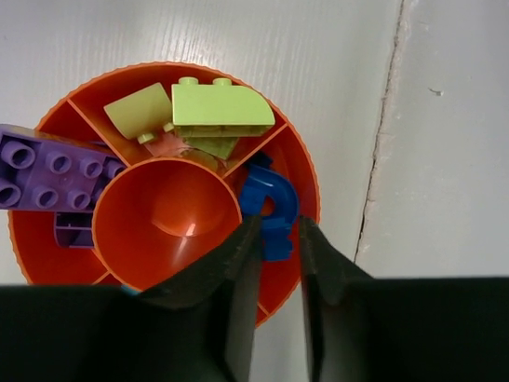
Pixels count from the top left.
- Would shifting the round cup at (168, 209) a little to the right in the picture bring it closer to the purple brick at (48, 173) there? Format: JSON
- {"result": "no"}
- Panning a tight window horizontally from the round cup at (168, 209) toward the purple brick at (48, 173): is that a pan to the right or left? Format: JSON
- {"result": "left"}
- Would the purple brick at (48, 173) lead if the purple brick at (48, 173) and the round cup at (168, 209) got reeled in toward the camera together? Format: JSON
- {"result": "yes"}
